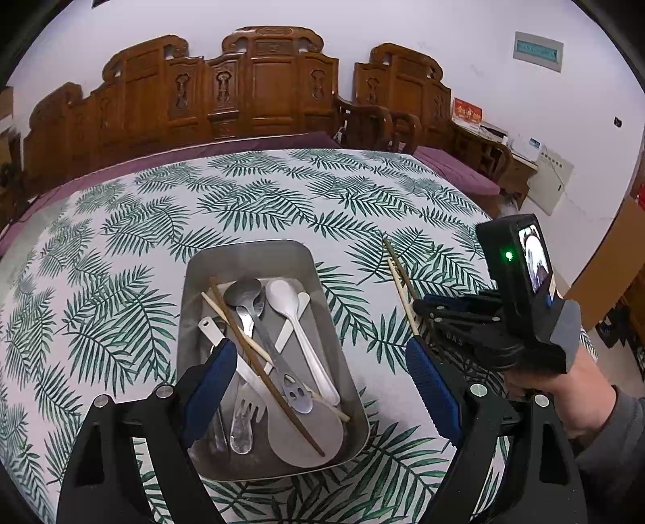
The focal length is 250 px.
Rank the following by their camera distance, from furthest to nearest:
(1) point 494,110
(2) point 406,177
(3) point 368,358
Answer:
(1) point 494,110
(2) point 406,177
(3) point 368,358

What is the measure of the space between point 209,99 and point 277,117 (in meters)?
0.370

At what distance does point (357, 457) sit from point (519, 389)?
148mm

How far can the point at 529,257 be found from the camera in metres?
0.124

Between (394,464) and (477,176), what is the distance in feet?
4.277

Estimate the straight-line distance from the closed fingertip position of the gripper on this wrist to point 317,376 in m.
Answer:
0.088

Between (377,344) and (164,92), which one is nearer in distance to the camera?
(377,344)

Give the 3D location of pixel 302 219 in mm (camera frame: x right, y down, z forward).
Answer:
(-30, -84, 377)

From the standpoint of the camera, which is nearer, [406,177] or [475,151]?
[406,177]

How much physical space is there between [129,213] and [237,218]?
243mm

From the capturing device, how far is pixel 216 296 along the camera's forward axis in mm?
242

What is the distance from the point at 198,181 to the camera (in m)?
0.447

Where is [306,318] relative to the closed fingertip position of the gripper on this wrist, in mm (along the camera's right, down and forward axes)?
(-15, 10, 117)

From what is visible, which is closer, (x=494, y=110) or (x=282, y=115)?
(x=282, y=115)

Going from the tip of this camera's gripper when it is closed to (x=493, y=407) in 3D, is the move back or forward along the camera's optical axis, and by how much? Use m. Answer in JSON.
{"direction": "back", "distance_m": 0.070}

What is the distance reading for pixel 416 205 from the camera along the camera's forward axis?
0.460 meters

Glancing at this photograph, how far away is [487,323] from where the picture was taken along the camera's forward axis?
0.542 feet

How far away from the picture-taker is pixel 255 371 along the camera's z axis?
18.9 centimetres

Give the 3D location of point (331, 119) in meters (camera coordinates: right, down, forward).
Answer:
(0.050, -0.829, 1.140)

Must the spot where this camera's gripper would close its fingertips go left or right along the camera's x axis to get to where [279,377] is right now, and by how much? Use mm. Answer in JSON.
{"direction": "left", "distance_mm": 34}

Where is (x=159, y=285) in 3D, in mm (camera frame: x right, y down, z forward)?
(-199, 14, 256)

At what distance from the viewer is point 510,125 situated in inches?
48.16

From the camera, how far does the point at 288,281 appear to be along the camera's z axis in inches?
10.81

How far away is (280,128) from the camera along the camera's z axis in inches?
43.10

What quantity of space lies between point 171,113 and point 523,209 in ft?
7.645

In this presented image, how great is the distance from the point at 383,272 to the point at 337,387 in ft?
0.543

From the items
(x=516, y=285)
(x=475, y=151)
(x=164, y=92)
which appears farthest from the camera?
(x=475, y=151)
